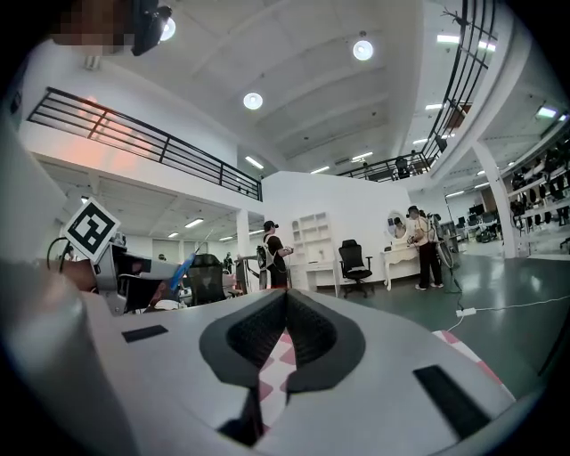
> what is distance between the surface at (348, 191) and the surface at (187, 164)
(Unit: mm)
3910
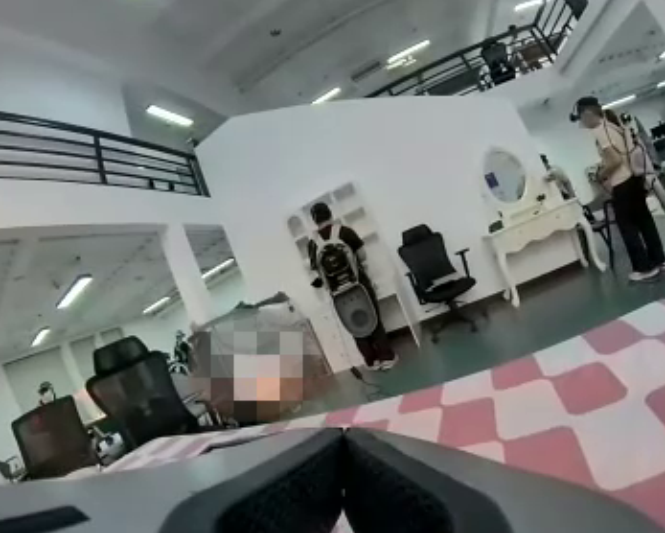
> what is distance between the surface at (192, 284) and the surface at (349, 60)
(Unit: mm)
6378
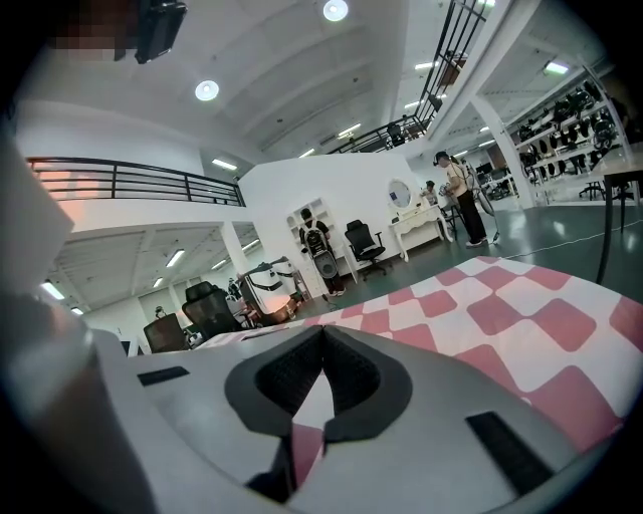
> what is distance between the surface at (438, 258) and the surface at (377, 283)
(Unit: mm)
1046
